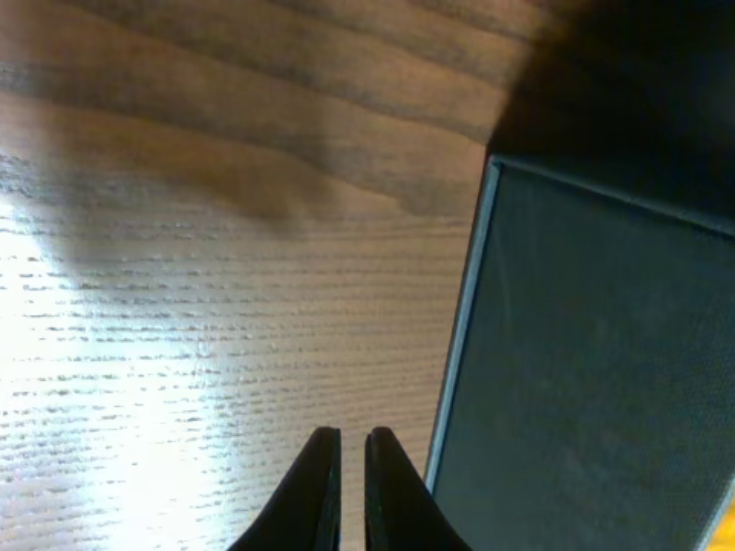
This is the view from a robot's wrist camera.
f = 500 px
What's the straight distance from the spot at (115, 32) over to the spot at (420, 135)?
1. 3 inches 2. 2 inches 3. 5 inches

1.

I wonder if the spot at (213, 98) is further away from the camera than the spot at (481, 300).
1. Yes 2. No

2.

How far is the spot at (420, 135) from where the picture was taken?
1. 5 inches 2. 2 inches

1.

